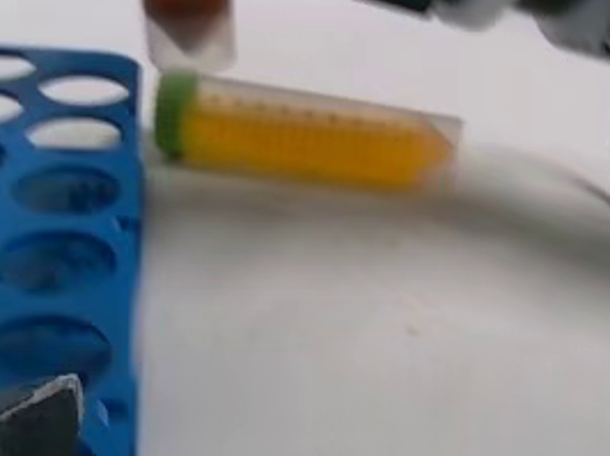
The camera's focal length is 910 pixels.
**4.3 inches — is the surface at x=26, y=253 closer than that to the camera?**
No

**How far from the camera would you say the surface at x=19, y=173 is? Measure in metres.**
0.25 metres

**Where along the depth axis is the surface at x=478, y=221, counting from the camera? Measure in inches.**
13 inches

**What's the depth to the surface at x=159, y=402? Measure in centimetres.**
24 centimetres

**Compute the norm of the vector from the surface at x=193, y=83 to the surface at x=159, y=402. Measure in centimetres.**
15 centimetres

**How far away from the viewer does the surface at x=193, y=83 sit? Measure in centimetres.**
35 centimetres

